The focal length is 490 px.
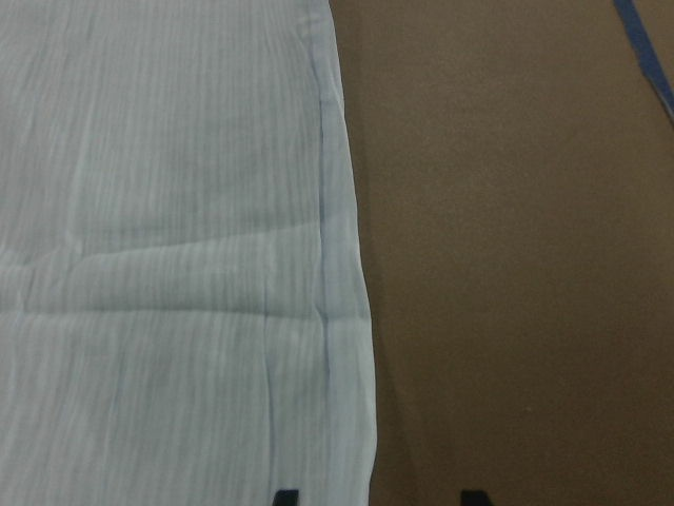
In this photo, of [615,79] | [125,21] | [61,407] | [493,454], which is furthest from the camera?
[125,21]

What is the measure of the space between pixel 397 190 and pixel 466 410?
96 mm

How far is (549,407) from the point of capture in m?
0.172

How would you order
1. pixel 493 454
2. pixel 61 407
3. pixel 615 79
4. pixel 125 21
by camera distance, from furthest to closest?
pixel 125 21, pixel 615 79, pixel 61 407, pixel 493 454

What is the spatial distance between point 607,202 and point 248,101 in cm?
17.2

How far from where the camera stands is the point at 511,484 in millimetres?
163

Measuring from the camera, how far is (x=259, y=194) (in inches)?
8.71

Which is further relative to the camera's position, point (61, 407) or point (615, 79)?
point (615, 79)

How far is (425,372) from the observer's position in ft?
0.593

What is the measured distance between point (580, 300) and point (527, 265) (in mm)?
24

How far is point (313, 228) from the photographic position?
0.210 meters

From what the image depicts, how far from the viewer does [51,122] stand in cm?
25.1

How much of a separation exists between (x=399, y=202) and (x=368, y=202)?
0.014 metres

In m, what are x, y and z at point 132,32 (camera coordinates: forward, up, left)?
(0.275, 0.124, 0.117)

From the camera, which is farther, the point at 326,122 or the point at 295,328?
the point at 326,122

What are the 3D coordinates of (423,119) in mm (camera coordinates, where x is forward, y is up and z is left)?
(230, 62, -40)

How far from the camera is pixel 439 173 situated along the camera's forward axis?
21.7 cm

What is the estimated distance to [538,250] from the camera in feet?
0.646

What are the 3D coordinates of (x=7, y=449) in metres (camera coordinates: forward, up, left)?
(0.184, -0.075, 0.126)

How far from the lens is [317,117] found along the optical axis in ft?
0.772

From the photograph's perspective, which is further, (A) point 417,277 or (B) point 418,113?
(B) point 418,113

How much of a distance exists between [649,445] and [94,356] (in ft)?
0.680

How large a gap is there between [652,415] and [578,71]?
0.520 feet
